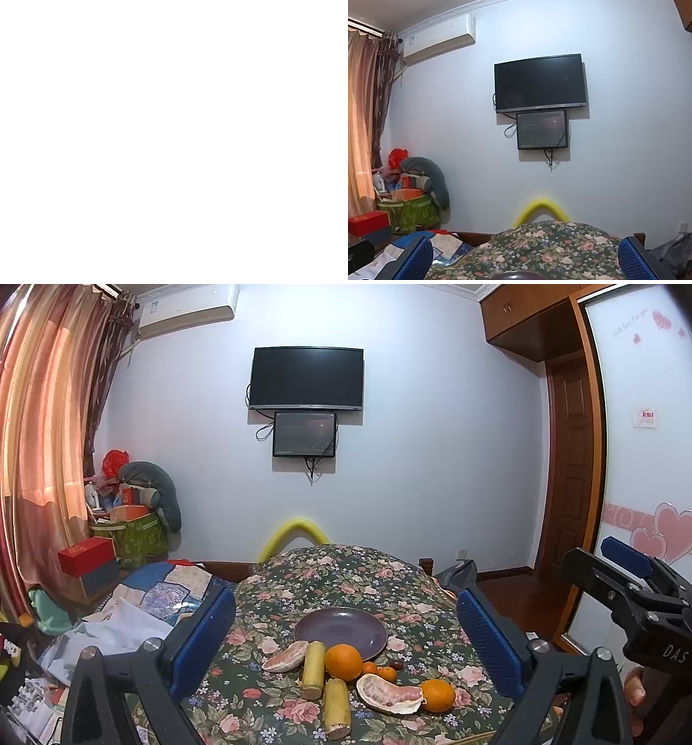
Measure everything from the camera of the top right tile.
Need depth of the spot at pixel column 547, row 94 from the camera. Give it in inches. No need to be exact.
It's 66 in away.

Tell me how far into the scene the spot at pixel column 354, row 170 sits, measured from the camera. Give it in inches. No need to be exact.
It's about 61 in away.

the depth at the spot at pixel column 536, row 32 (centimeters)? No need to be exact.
The camera is 181 cm from the spot at pixel column 536, row 32.

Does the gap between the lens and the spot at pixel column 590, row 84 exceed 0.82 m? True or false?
True

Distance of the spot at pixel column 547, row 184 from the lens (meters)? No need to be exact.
Close to 1.73 m.

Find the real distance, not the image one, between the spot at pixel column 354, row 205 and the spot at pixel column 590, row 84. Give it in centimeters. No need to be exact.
My estimate is 223 cm.

